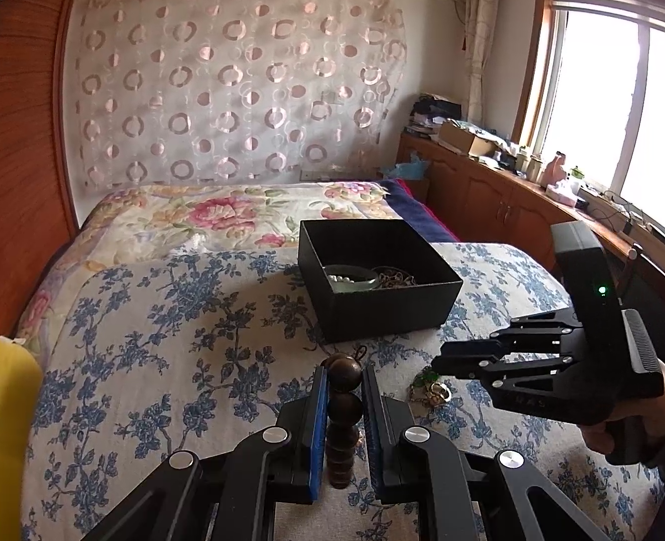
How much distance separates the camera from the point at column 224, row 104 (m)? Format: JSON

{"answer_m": 1.70}

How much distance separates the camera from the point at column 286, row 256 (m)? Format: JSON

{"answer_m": 0.37}

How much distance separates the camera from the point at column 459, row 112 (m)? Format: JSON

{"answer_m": 1.93}

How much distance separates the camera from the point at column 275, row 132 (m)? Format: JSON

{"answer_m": 1.93}

